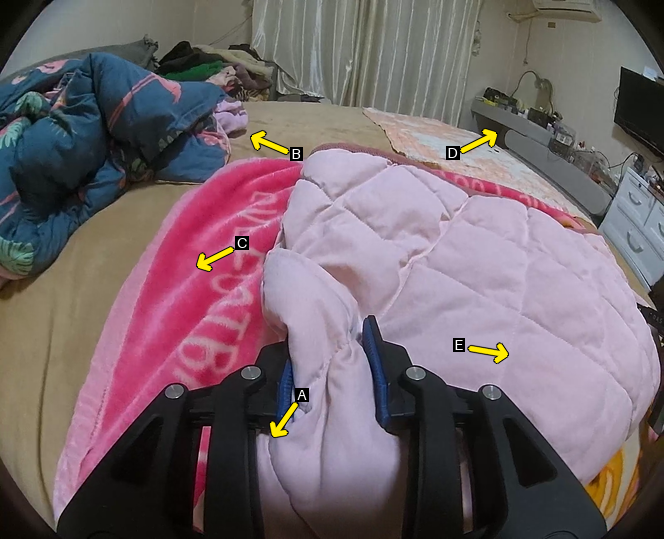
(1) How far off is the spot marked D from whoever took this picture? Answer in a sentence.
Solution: The camera is 194.8 cm from the spot marked D.
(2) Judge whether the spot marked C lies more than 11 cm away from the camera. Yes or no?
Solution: yes
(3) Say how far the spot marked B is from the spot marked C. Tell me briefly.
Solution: approx 55.1 cm
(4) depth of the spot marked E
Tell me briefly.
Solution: 10.0 cm from the camera.
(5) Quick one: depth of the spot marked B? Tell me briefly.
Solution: Somewhere near 64.5 cm.
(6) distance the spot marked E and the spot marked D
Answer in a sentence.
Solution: I'd say 276.1 cm.
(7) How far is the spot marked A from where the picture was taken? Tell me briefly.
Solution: Around 6.4 cm.
